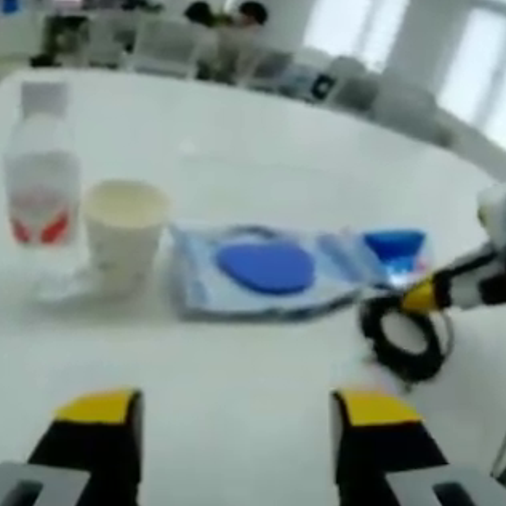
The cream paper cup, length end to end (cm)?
Around 9.4 centimeters
